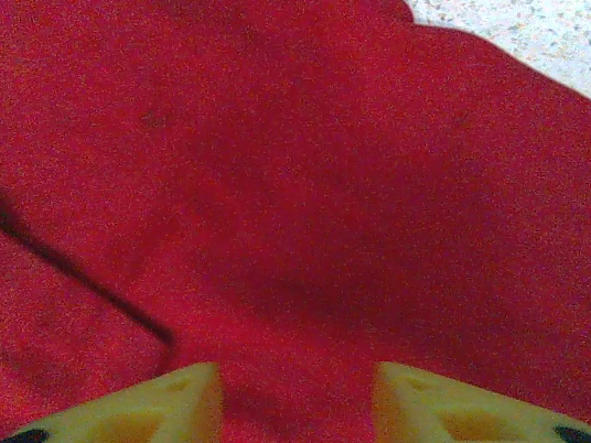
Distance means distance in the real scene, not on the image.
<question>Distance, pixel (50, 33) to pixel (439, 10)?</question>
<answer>155 mm</answer>
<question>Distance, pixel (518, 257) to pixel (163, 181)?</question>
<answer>132 mm</answer>
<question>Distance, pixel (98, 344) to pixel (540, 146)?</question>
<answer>176 mm</answer>
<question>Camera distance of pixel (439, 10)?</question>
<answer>183 mm</answer>
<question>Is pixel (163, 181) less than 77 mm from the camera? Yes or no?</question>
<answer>No</answer>
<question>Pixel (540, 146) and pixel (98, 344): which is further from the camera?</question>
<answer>Pixel (540, 146)</answer>
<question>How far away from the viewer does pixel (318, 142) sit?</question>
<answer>156 mm</answer>
